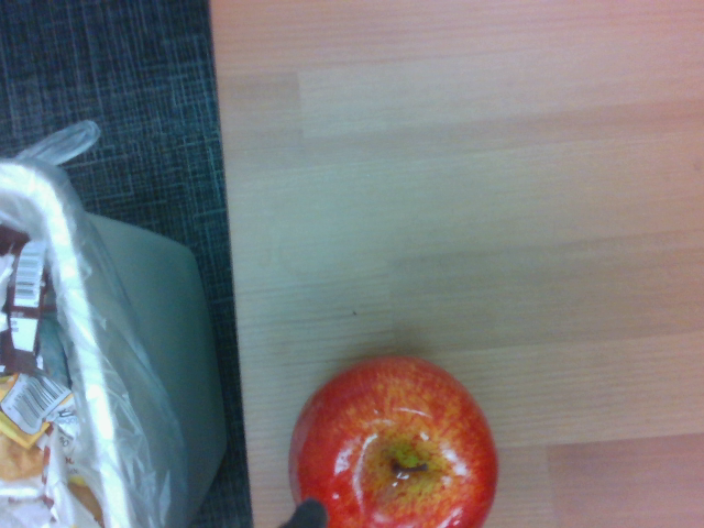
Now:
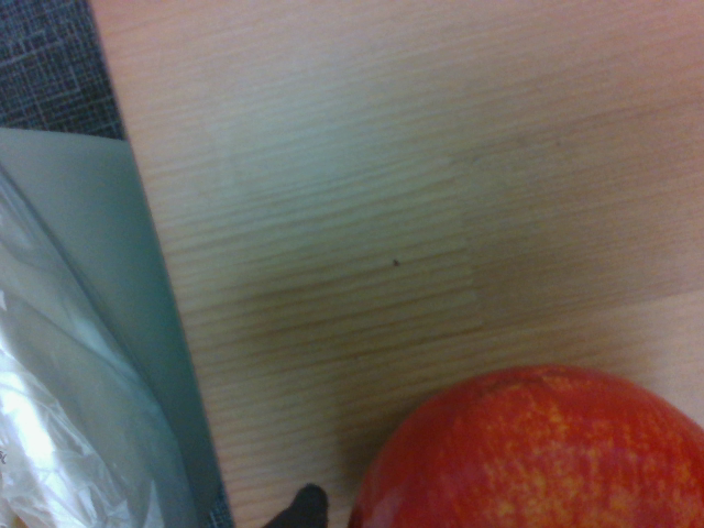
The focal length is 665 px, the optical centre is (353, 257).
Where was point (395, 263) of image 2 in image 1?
[354, 313]
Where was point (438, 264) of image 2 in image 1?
[375, 316]
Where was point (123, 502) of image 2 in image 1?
[153, 472]
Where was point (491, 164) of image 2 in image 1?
[407, 269]
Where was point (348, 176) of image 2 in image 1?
[335, 265]
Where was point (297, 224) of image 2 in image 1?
[306, 287]
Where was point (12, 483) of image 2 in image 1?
[81, 449]
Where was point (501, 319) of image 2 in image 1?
[404, 349]
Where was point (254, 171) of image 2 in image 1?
[288, 257]
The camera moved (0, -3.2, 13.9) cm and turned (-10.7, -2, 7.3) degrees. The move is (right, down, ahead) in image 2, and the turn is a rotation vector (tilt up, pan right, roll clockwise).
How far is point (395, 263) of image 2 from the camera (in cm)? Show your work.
Same point in image 1: (354, 313)
Lens distortion: small
With the camera's turn undone = (354, 313) rotated by (10.7, 2, -7.3) degrees = (376, 187)
Parallax in y = 187 − 263 = -76 px
Pixels from centre = 187 − 257 = -70 px
Depth = (focal length × move down − pixels from centre × move ahead) / parallax = (665 × (-3.2) − (-70) × 13.9) / (-76) = (-2128 − (-973)) / (-76) = -1155 / (-76) = 15.2 cm
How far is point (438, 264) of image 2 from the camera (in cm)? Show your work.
Same point in image 1: (375, 316)
Lens distortion: small
With the camera's turn undone = (375, 316) rotated by (10.7, 2, -7.3) degrees = (398, 187)
Parallax in y = 187 − 264 = -77 px
Pixels from centre = 187 − 257 = -70 px
Depth = (focal length × move down − pixels from centre × move ahead) / parallax = (665 × (-3.2) − (-70) × 13.9) / (-77) = (-2128 − (-973)) / (-77) = -1155 / (-77) = 15.0 cm
